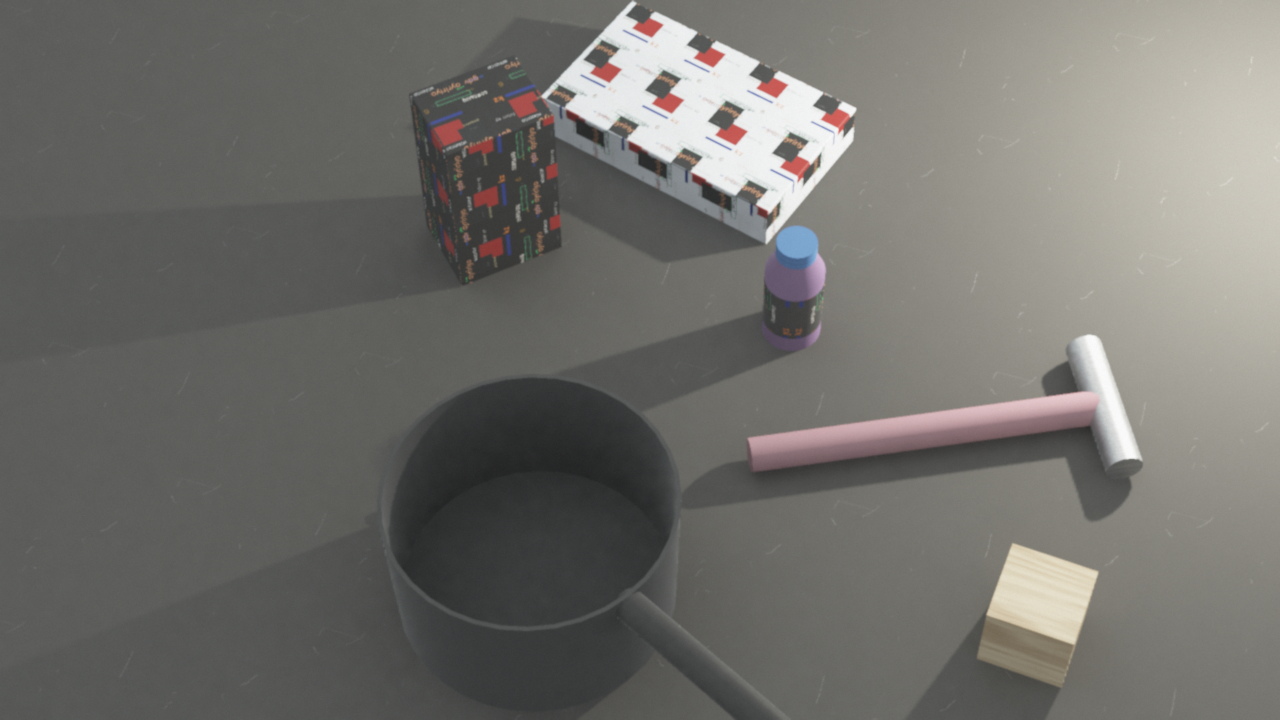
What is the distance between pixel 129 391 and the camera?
167.3cm

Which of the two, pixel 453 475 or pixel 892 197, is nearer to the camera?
pixel 453 475

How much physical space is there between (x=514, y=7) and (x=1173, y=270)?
0.591 metres

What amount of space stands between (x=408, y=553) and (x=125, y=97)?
1.685ft

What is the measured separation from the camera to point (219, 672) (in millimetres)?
1532

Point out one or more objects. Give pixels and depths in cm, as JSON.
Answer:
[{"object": "bottle", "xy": [793, 290], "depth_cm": 163.1}, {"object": "hammer", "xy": [975, 424], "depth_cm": 161.9}]

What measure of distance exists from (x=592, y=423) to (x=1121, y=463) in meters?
0.378

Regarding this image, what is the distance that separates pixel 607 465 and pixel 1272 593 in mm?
470

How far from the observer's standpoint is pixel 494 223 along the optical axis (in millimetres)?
1689

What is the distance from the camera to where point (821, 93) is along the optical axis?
5.871 feet

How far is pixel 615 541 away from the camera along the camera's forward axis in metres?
1.586

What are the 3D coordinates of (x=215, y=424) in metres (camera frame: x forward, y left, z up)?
(1.654, 0.312, -0.047)

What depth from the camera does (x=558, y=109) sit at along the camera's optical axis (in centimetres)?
178.8

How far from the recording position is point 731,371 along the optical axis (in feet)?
5.505

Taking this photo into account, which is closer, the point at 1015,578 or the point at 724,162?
the point at 1015,578

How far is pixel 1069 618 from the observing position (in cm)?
148.3

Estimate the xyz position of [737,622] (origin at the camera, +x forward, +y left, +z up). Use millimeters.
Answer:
(1551, -67, -181)

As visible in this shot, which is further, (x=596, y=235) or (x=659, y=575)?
(x=596, y=235)
